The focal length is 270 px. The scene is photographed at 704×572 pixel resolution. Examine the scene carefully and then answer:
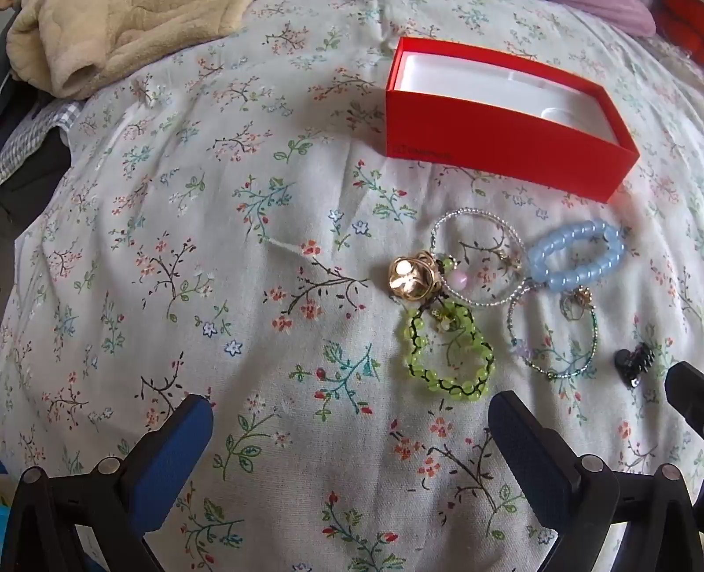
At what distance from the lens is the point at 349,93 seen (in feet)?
0.80

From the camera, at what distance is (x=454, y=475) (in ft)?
0.44

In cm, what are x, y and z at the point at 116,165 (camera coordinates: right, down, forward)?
(-28.1, -15.5, 28.5)

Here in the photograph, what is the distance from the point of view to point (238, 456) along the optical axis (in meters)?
0.14

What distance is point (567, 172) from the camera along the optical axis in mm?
175

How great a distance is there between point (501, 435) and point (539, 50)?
0.42 m

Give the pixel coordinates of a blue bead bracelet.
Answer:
[577,256]

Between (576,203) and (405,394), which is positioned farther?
(576,203)

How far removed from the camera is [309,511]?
5.15 inches

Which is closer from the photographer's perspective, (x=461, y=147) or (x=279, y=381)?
(x=279, y=381)

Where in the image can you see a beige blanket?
(110, 40)

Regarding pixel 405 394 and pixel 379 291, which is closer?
pixel 405 394

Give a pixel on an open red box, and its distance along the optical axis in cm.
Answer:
[506, 141], 17.4 cm

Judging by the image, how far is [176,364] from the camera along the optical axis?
0.546ft

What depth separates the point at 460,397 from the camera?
0.15m

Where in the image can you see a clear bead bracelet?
[476,260]

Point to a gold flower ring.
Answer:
(413,275)

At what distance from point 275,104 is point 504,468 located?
1.044ft

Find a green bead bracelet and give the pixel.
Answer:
[449, 353]

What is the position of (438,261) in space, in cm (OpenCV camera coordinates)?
(4.9, -2.0, 18.2)

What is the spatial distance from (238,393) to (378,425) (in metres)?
0.07

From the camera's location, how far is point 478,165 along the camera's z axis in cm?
20.1

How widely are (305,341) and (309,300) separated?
0.075 feet
